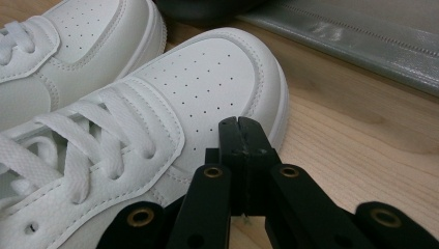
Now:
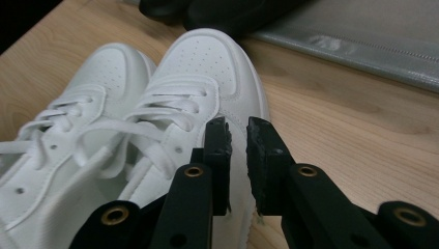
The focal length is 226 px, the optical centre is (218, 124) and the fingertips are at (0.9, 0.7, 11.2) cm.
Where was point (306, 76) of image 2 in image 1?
[300, 71]
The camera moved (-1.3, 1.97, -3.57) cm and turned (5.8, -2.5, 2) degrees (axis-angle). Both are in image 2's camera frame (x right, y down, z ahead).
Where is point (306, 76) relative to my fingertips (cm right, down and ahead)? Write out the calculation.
In image 1: (300, 71)
Lens distortion: small
With the camera's turn undone = (300, 71) rotated by (-5.8, 2.5, -2) degrees = (308, 91)
Shift in y = 91 - 76 = 15 px
Pixels from centre = 91 - 124 = -33 px
Depth = (focal length × move down - pixels from centre × move ahead) / shift = (226 × 1.97 - (-33) × (-3.57)) / 15 = (445.22 - 117.81) / 15 = 327.41 / 15 = 21.8 cm
Right of the camera = (x - centre x) × depth / focal length = (306 - 218) × 21.8 / 226 = 8.5 cm
Down from the camera = (y - centre y) × depth / focal length = (76 - 124) × 21.8 / 226 = -4.6 cm
Offset = (right, down, depth) - fingertips = (8.5, -4.6, 21.8) - (0.9, 0.7, 11.2) = (7.6, -5.3, 10.6) cm
Would closing now pinch that exact spot? no
